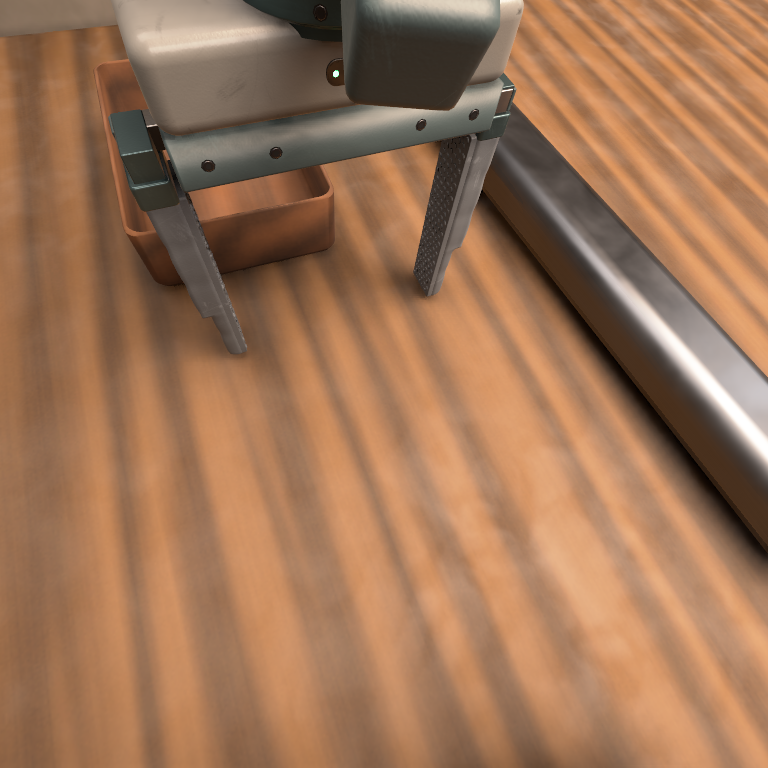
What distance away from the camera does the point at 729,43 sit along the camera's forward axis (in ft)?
1.70

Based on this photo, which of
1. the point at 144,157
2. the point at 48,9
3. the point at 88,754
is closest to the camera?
the point at 144,157

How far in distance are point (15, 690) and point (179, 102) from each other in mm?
255

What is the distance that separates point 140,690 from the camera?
0.647 ft

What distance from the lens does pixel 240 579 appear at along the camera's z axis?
0.723 ft

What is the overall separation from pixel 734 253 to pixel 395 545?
0.37m

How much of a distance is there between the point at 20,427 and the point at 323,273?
0.21 m

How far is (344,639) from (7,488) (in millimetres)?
197

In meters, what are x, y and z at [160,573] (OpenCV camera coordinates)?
(-0.114, 0.097, 0.218)

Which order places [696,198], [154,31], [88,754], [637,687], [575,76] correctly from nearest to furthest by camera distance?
[154,31], [88,754], [637,687], [696,198], [575,76]

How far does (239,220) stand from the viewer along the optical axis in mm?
266

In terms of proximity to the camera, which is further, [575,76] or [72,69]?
[575,76]

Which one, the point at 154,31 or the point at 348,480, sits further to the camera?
the point at 348,480

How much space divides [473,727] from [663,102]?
1.896 feet

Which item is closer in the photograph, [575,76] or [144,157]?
[144,157]

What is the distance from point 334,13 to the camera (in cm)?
11.8

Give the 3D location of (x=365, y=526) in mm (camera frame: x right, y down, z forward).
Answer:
(-10, 79, 237)

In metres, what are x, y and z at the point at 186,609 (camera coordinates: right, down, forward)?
(-0.098, 0.112, 0.213)

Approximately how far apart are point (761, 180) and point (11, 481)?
636 mm

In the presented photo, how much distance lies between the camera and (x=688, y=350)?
254 mm

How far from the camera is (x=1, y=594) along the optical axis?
0.684 feet

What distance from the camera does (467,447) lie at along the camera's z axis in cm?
26.3

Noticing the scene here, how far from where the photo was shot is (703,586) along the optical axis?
239mm
